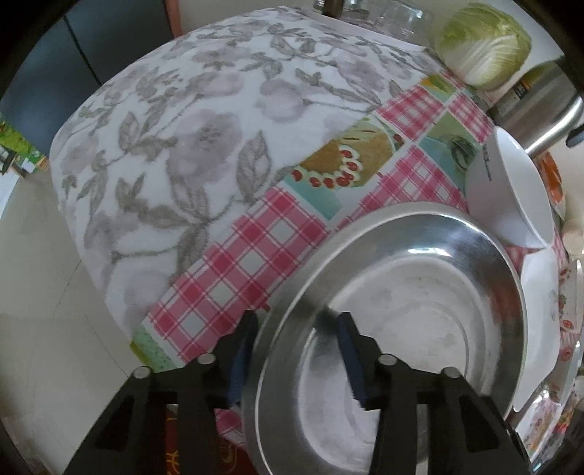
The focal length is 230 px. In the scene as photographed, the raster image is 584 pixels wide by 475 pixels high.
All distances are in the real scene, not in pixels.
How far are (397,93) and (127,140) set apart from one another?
274 millimetres

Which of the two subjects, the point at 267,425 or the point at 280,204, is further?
the point at 280,204

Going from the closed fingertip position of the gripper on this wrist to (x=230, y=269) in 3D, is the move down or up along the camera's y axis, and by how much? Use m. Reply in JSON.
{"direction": "up", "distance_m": 0.028}

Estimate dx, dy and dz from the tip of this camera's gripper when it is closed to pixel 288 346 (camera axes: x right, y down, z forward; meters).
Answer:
(-0.003, 0.008, -0.028)

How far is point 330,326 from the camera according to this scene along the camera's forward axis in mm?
123

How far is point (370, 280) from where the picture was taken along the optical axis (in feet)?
0.434

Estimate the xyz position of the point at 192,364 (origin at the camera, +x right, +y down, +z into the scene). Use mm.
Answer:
(-40, 41, 72)

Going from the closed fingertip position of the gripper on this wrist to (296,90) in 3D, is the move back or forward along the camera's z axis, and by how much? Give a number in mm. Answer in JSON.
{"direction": "forward", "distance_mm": 31}

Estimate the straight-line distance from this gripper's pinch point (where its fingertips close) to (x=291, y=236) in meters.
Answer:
0.048

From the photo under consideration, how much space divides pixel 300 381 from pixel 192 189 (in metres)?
0.137

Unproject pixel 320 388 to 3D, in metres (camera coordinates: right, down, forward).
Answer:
(0.014, 0.077, 0.114)

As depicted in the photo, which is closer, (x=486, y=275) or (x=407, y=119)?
(x=486, y=275)

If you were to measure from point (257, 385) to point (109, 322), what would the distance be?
0.118 metres

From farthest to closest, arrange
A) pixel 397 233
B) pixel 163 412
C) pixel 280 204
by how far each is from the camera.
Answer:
1. pixel 280 204
2. pixel 397 233
3. pixel 163 412

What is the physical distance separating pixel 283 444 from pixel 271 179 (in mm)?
162

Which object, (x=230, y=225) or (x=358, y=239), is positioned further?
(x=230, y=225)

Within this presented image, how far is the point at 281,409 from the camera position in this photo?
99 millimetres

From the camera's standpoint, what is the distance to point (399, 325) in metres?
0.130

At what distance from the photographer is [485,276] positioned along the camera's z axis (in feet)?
0.428

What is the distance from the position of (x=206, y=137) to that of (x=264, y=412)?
18.2 centimetres

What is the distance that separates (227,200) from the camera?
136 millimetres

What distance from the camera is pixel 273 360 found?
3.66 inches

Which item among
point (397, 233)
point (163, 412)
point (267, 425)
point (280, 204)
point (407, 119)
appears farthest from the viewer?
point (407, 119)

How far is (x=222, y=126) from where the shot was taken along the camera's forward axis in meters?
0.147

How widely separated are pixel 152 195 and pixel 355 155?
15.2 centimetres

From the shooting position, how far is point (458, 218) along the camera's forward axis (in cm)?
11.6

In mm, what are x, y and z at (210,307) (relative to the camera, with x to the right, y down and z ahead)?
(-50, 29, 122)
